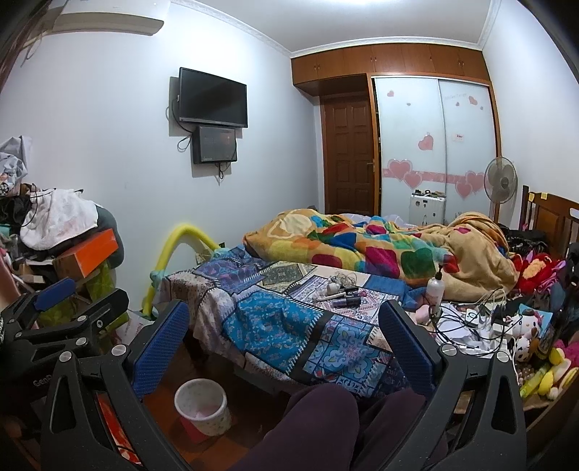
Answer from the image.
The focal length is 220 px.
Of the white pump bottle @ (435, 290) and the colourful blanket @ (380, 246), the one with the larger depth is the colourful blanket.
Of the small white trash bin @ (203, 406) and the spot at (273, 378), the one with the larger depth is the small white trash bin @ (203, 406).
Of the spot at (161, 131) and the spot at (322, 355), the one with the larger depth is the spot at (161, 131).
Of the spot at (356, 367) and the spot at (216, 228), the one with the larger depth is the spot at (216, 228).
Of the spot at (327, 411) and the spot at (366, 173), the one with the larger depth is the spot at (366, 173).
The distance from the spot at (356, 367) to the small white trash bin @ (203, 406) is 635mm.
